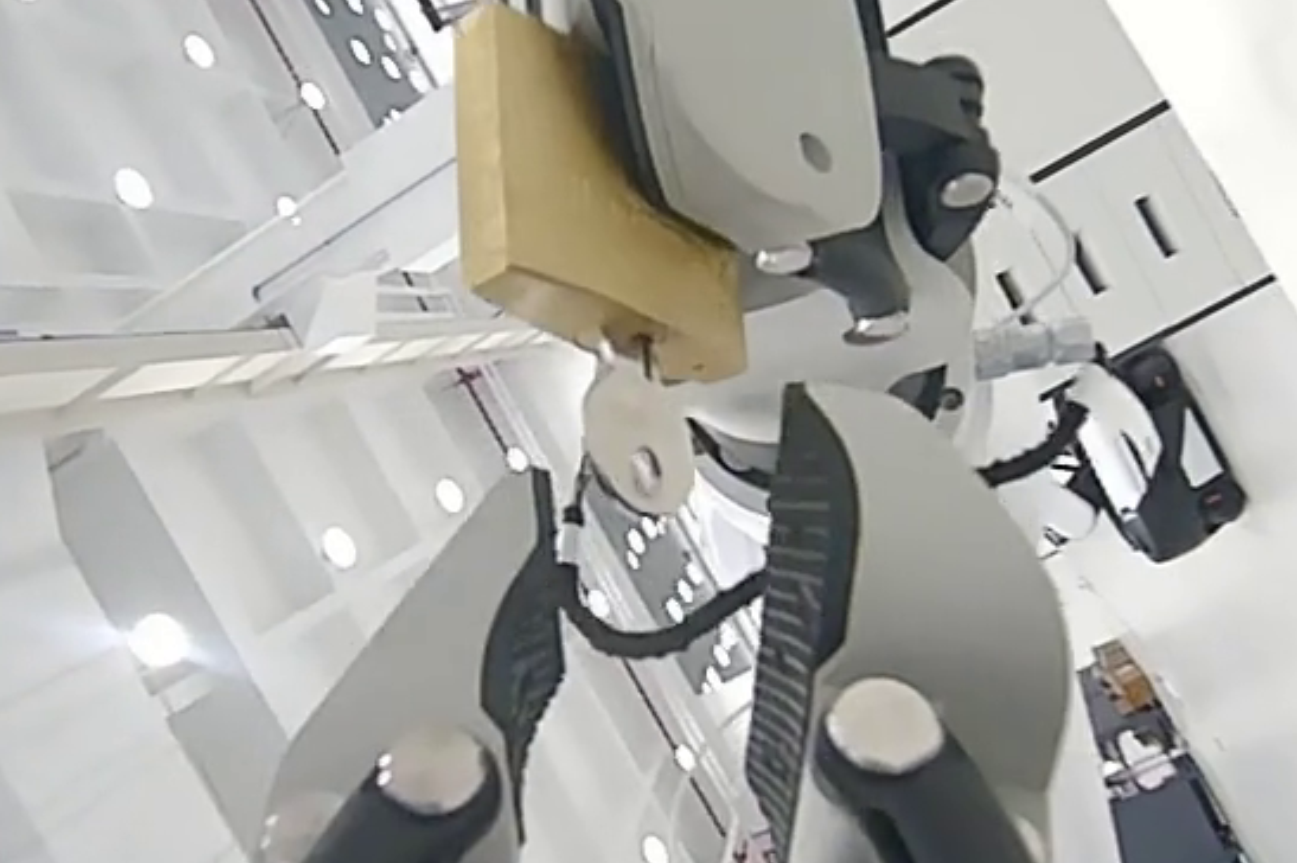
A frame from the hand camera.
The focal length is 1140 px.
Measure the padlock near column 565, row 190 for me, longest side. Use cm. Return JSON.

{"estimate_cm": 4.3}

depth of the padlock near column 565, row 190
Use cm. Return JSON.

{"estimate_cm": 12.1}

